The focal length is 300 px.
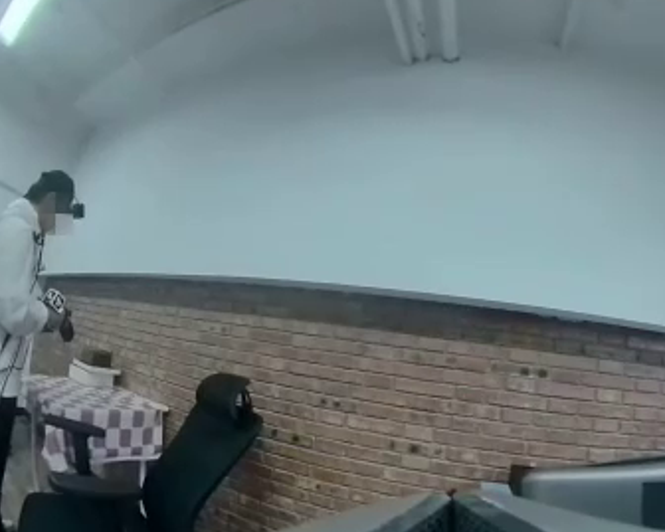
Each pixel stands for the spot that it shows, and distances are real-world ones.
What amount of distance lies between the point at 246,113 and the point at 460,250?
1602 mm

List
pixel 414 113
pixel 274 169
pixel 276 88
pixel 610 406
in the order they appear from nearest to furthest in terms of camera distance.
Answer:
1. pixel 610 406
2. pixel 414 113
3. pixel 274 169
4. pixel 276 88

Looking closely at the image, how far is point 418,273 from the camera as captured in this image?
3.530 feet

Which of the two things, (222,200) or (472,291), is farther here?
(222,200)

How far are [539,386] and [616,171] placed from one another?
0.99m

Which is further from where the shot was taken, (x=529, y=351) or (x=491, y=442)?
(x=529, y=351)

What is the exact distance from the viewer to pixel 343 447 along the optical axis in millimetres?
1066

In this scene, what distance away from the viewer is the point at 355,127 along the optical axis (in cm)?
150.9

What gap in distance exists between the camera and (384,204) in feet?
4.12

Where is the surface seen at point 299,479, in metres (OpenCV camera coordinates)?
(-0.195, 0.860, 1.091)

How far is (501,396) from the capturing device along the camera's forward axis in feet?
2.92

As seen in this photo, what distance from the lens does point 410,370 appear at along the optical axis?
1074mm

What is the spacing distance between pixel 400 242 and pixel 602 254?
0.77 m

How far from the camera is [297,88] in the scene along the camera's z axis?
1845mm

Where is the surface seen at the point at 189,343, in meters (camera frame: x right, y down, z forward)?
(-0.776, 0.369, 1.610)

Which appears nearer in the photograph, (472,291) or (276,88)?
(472,291)

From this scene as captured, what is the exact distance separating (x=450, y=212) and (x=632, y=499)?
116.6cm

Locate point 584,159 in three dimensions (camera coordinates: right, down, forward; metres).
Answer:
(0.996, -0.531, 0.986)

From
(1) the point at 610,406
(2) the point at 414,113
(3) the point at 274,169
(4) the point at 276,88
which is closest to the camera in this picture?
(1) the point at 610,406

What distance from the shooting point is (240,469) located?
122.3 cm

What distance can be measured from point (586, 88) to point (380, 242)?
1347 millimetres

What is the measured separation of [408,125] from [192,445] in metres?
1.62

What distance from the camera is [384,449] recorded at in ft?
3.26
